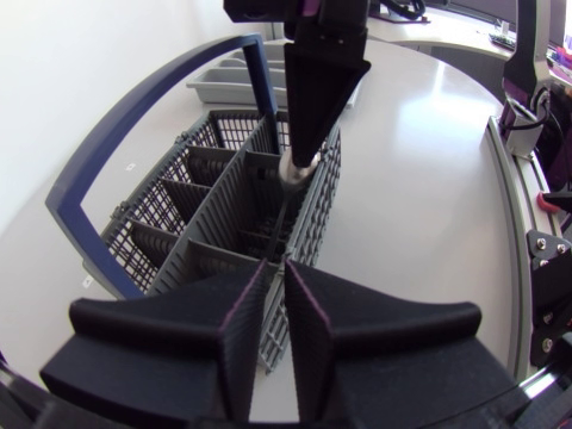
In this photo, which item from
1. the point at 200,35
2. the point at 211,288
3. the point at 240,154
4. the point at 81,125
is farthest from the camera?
the point at 200,35

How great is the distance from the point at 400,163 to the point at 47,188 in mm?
717

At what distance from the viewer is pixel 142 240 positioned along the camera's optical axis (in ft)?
0.668

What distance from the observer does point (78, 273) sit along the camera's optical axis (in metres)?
0.295

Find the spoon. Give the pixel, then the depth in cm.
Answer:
(296, 175), 20.2 cm

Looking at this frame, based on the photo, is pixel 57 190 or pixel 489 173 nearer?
pixel 57 190

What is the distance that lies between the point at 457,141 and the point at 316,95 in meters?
0.376

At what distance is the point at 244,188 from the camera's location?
25.4 centimetres

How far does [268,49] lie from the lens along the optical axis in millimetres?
652

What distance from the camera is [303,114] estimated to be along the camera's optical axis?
0.528 feet

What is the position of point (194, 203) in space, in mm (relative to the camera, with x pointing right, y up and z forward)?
(-86, 10, 246)

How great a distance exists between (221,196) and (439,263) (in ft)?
0.789

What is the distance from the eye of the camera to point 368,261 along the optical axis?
10.97 inches

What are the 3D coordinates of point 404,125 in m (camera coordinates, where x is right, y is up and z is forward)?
(0.212, 0.154, 0.429)

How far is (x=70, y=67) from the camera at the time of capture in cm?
43.0

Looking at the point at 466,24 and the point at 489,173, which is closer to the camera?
the point at 489,173

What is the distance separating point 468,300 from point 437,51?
217.4 centimetres

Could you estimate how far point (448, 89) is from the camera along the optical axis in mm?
518
